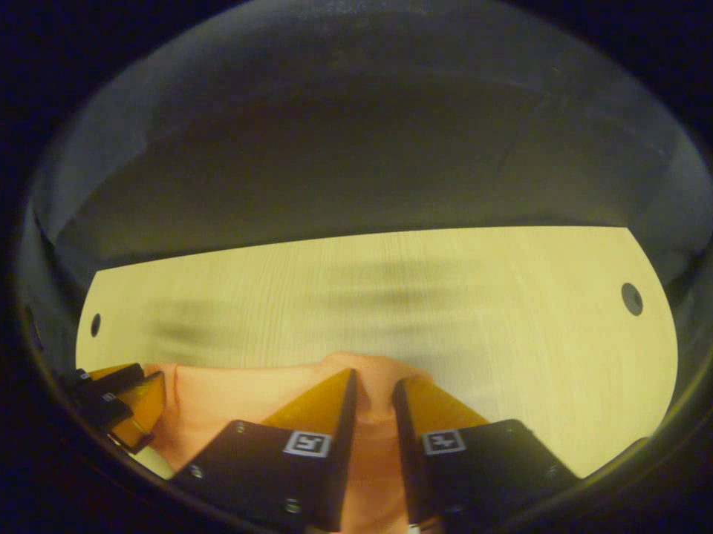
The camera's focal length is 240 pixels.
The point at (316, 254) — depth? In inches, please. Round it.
Maybe 11 in.

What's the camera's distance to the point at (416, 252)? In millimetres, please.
260 mm from the camera.

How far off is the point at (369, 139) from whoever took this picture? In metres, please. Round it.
0.17 m, roughly.

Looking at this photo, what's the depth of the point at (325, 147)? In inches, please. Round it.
Somewhere near 7 in.

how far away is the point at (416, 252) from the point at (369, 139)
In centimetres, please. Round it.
It comes to 15 cm.

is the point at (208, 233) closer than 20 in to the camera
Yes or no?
yes

